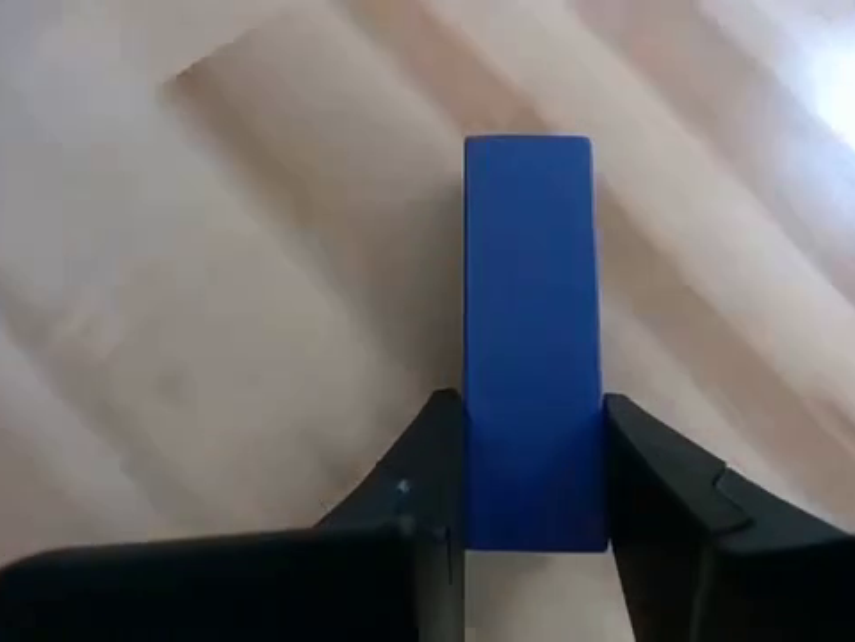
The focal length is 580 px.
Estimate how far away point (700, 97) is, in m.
0.13
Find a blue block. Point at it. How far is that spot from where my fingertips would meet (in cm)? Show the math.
Where the fingertips would meet: pixel (557, 419), depth ≈ 10.9 cm
Blue block: pixel (531, 368), depth ≈ 9.1 cm
Forward = object depth - fingertip depth = 9.1 - 10.9 = -1.8 cm
Right of the fingertips ≈ -0.6 cm
Down from the fingertips ≈ -1.1 cm
Distance = √(forward² + right² + down²) = √((-1.8)² + (-0.6)² + (-1.1)²) = 2.2 cm
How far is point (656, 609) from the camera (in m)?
0.07
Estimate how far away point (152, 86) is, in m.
0.11
